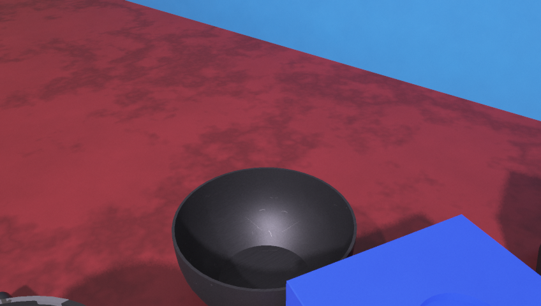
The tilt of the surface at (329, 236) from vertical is 28 deg.
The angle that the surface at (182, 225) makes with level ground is 85 deg.
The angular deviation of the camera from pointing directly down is 57 deg.
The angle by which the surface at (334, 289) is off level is 0 deg.
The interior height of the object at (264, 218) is 0.047 m.
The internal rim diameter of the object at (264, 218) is 0.097 m.
